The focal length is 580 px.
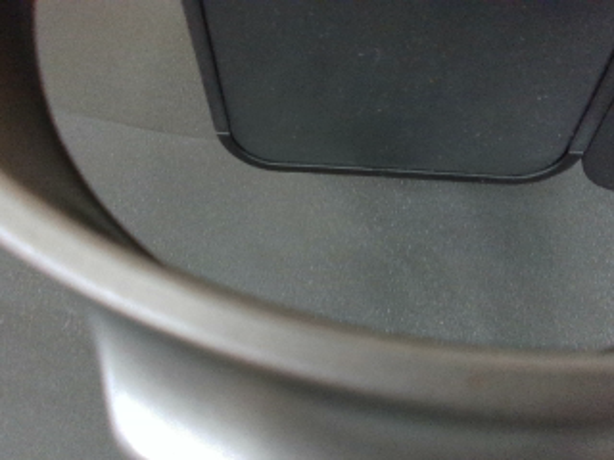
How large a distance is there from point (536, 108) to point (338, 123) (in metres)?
0.059

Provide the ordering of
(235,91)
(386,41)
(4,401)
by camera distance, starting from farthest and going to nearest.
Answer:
(4,401), (235,91), (386,41)

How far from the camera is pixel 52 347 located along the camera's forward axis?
28.1 centimetres

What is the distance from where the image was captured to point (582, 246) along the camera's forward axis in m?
0.313

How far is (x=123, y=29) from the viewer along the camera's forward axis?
41.4cm

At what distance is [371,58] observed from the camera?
16.4cm

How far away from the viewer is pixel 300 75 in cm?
17.2

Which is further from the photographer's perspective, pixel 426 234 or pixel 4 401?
pixel 426 234

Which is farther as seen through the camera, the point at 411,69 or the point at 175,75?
the point at 175,75

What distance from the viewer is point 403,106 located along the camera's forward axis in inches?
7.00

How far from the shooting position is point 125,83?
15.17 inches

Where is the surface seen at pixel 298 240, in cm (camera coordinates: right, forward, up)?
(-1.0, 30.9, -0.6)

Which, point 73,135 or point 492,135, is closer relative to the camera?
point 492,135

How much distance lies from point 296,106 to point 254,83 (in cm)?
1.5

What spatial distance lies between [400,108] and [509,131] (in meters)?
0.035

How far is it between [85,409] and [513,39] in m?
0.230

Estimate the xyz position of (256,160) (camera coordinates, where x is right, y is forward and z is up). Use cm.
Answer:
(-2.1, 20.5, 2.4)

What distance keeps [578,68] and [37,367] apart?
25.5 centimetres

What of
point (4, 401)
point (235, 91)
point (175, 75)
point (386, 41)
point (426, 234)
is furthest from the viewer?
point (175, 75)

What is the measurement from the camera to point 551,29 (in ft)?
0.497

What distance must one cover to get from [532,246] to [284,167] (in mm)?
162

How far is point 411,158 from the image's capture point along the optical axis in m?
0.197

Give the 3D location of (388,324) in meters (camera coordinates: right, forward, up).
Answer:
(0.034, 0.275, -0.045)
